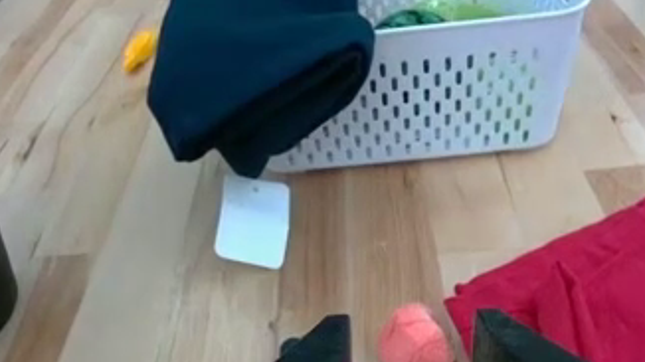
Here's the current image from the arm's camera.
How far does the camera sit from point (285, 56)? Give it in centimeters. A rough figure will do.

30 cm

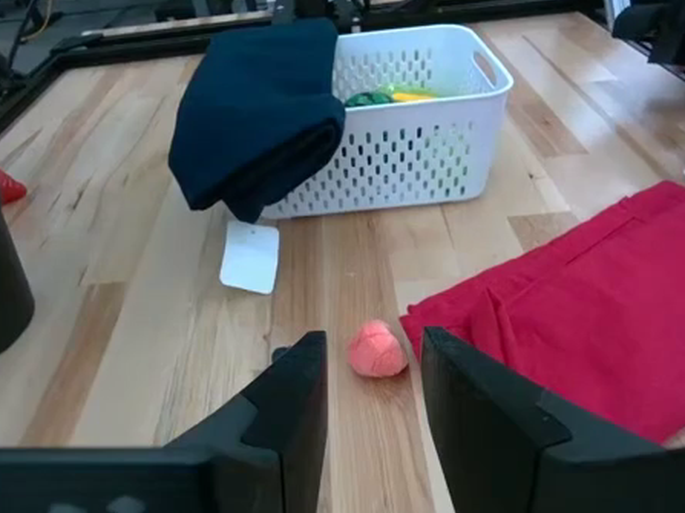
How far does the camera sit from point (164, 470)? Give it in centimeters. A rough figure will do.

3 cm

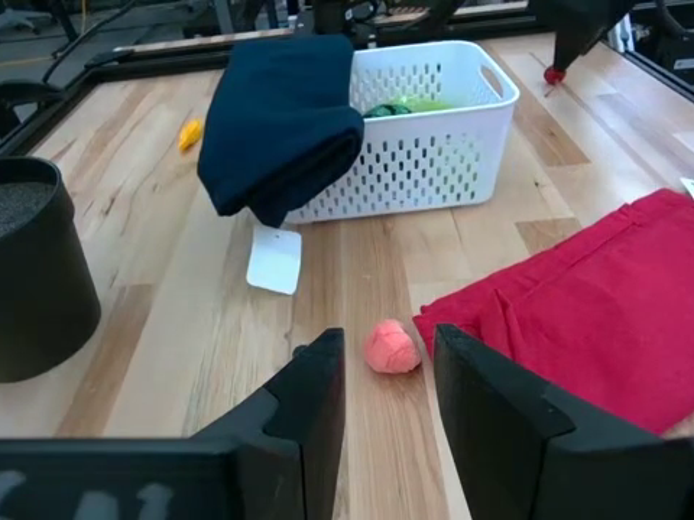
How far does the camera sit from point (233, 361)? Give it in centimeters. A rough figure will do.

28 cm

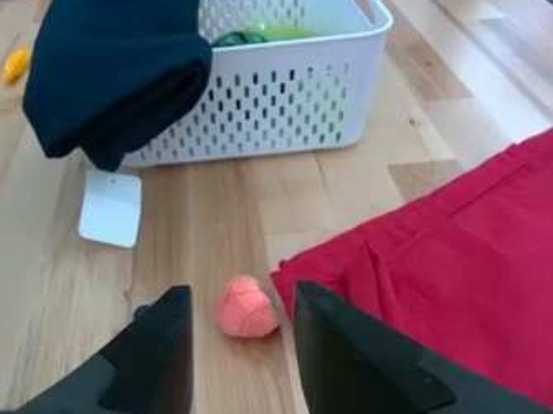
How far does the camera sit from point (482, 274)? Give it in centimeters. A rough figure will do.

28 cm

